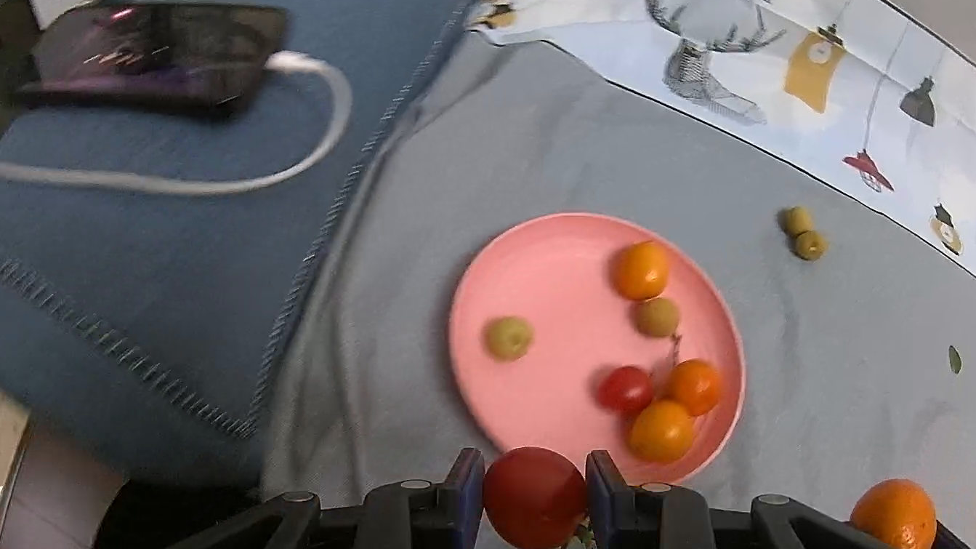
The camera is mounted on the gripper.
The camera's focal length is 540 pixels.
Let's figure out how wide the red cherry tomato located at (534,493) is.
0.029 m.
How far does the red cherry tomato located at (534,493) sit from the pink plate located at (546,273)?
0.242 m.
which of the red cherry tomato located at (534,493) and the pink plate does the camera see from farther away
The pink plate.
